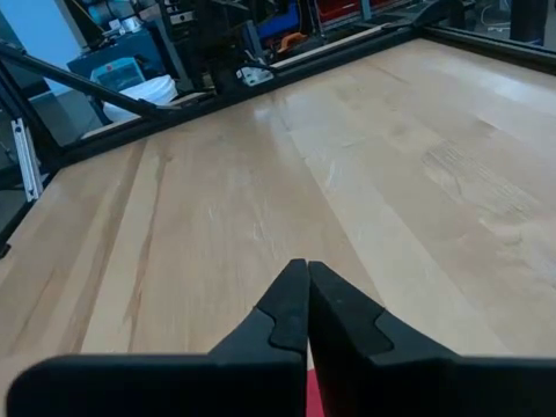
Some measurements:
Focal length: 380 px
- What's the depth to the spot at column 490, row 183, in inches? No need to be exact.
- 12 inches
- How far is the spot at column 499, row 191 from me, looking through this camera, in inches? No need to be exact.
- 12 inches
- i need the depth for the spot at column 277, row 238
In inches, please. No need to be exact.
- 13 inches
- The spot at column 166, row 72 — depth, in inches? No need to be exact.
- 104 inches
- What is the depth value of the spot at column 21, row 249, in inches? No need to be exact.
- 19 inches
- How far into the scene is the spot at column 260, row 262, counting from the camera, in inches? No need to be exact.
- 13 inches
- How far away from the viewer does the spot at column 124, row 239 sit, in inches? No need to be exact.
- 17 inches
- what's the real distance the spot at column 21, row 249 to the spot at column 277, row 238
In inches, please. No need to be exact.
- 14 inches
